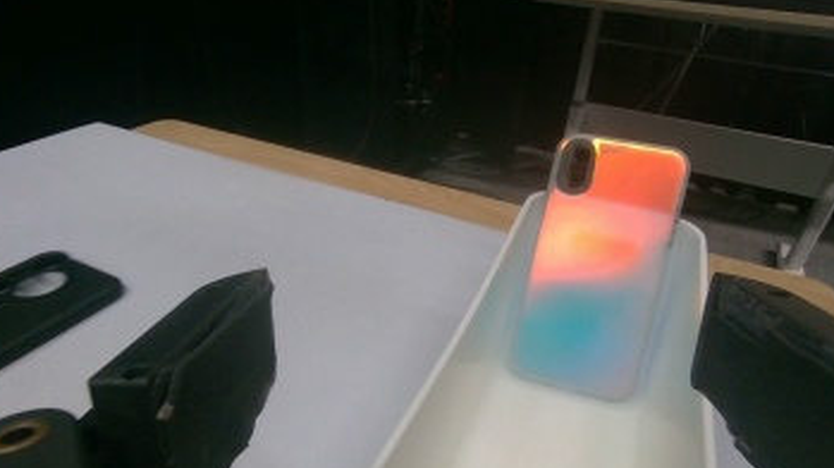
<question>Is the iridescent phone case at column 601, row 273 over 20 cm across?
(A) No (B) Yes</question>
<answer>A</answer>
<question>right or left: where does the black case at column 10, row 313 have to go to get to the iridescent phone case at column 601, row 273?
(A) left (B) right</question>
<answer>B</answer>
